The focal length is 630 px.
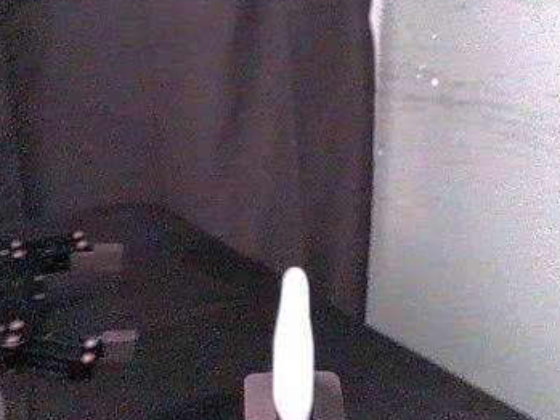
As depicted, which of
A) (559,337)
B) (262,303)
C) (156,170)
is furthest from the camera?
(156,170)

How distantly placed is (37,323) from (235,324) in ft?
0.810

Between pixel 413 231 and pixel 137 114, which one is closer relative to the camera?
pixel 137 114

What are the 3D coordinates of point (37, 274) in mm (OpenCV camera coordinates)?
(-153, 41, 396)

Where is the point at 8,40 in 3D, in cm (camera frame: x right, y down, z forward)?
(-33.6, -20.9, 75.0)

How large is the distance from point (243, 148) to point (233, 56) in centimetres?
13.5

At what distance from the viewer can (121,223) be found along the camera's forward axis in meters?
0.836

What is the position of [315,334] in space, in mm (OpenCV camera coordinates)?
(30, 109, 573)

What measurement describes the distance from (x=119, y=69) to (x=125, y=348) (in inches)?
21.39

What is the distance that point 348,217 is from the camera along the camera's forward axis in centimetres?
94.8

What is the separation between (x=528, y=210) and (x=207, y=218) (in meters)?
0.441

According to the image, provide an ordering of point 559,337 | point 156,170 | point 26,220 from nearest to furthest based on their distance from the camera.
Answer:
point 559,337
point 26,220
point 156,170

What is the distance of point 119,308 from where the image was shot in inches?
24.09

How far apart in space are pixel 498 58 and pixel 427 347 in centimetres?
42.9

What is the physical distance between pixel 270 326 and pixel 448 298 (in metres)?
0.396

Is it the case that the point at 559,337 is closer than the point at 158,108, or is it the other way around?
the point at 559,337

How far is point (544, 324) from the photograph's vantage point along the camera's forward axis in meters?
0.794

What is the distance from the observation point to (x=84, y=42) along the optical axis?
79.5 centimetres

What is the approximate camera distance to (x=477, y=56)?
786 millimetres

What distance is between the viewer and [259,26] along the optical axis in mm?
864

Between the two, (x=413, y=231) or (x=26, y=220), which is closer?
(x=26, y=220)

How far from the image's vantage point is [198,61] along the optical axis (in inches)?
33.87

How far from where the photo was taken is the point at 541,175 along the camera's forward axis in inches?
29.71
